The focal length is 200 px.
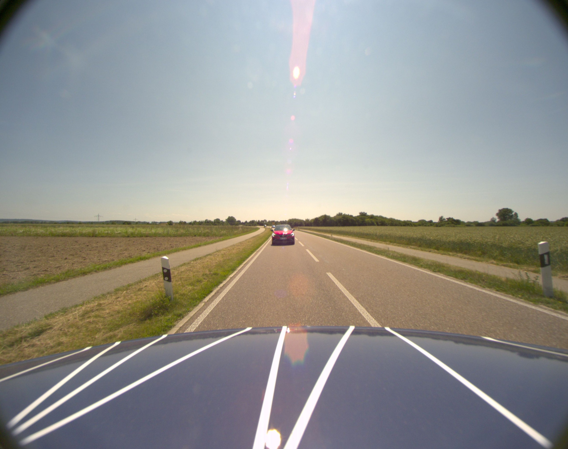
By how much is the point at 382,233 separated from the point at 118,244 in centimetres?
3001

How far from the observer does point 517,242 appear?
11646 mm

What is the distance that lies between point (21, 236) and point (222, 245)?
112ft

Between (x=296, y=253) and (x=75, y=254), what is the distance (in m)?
15.2

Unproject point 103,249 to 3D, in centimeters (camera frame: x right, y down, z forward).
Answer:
(-1560, 193, 1717)

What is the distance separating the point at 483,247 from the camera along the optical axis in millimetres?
11882

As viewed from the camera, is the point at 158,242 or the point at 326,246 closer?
the point at 326,246

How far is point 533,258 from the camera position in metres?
9.59

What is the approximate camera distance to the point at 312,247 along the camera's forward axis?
1410 cm

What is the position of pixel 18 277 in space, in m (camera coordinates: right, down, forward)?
(-11.25, 2.13, 8.42)

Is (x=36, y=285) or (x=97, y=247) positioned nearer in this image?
(x=36, y=285)

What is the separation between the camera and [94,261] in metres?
11.7

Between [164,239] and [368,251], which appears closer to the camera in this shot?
[368,251]

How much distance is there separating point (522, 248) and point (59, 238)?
47.1 m

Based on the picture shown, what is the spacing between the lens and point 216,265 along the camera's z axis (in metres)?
8.51

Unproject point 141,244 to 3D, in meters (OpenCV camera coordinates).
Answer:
(-15.32, 1.87, 21.34)

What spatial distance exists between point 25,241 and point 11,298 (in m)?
30.2

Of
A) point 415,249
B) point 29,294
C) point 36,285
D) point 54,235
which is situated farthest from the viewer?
point 54,235

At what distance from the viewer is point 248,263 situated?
913cm

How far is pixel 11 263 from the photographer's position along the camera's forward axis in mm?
10951

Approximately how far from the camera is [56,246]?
769 inches

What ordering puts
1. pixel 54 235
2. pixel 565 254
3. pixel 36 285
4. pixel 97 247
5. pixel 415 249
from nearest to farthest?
pixel 36 285 < pixel 565 254 < pixel 415 249 < pixel 97 247 < pixel 54 235

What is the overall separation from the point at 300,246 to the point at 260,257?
480cm
